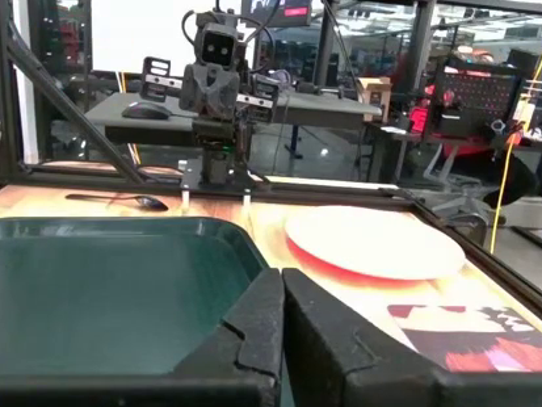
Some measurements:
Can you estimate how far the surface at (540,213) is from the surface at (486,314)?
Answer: approx. 3.77 meters
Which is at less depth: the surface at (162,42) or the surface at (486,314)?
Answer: the surface at (486,314)
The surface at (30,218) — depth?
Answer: approx. 0.53 meters
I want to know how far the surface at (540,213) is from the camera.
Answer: approx. 3.67 meters
